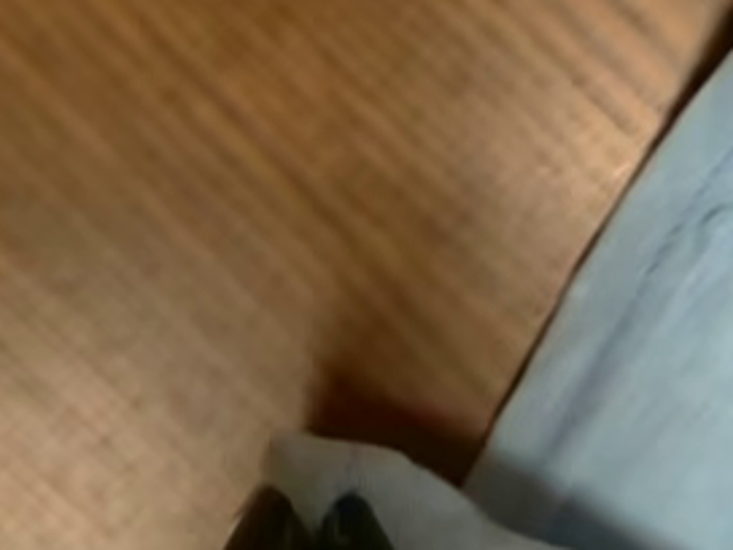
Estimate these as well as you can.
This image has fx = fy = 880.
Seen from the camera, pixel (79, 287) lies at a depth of 14 centimeters.
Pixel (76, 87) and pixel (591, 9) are 8 centimeters apart.
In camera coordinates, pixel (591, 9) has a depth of 13 centimeters.
